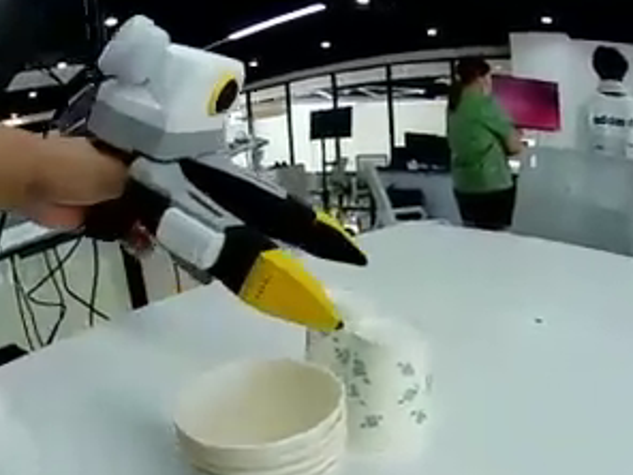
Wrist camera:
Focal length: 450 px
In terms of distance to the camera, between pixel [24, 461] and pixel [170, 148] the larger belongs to pixel [24, 461].
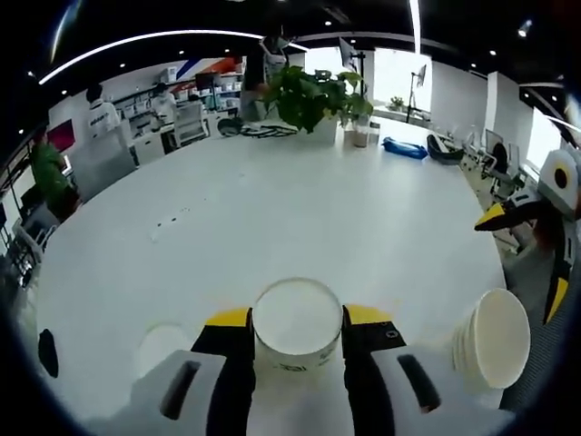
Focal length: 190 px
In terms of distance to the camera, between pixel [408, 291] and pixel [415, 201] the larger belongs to pixel [415, 201].
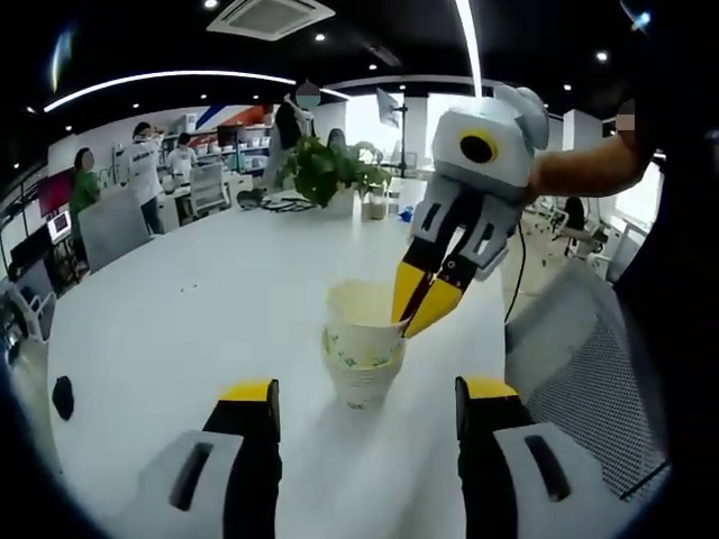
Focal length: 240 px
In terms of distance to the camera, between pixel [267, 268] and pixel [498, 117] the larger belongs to pixel [267, 268].
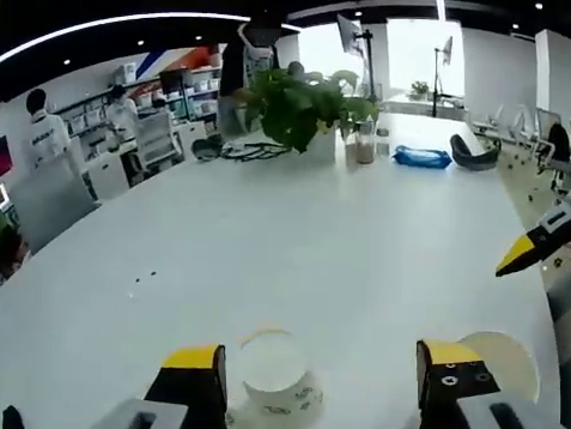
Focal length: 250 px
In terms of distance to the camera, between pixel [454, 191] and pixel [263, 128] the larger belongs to pixel [263, 128].
